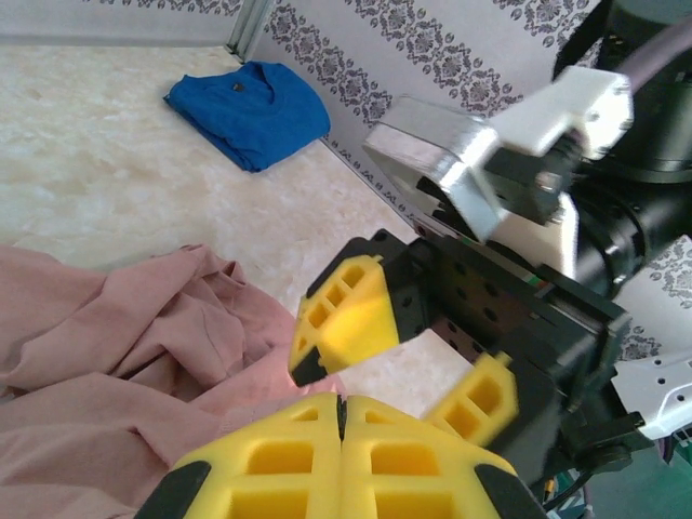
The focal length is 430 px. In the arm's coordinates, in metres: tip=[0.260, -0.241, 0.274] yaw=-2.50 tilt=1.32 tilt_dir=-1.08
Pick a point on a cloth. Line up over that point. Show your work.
Cloth: pixel (135, 364)
Going straight down, the gripper lands: below the picture
Offset right in the picture ≈ -0.040 m
Offset up in the picture ≈ 0.125 m
Picture right, in the arm's axes = (cos(yaw), sin(yaw)) = (cos(-2.50), sin(-2.50)) = (-0.801, -0.598)
Picture up, in the arm's axes = (-sin(yaw), cos(yaw)) = (0.598, -0.801)
Move = offset right × picture right + offset up × picture up = -0.040 × (-0.801, -0.598) + 0.125 × (0.598, -0.801) = (0.107, -0.076) m
Target = tip + move = (0.260, -0.241) + (0.107, -0.076) = (0.367, -0.317) m
Length of the move = √(0.107² + (-0.076)²) = 0.131 m
Lined up before moving (within 0.02 m)? 0.131 ≥ 0.02, so no
